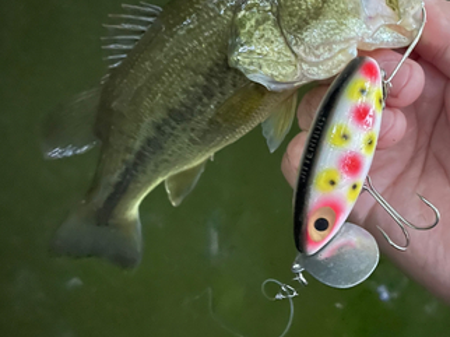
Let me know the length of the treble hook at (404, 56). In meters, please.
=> 0.033 meters
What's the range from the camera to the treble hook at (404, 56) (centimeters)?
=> 18.9 centimeters
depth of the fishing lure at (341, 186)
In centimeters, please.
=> 17.4 centimeters
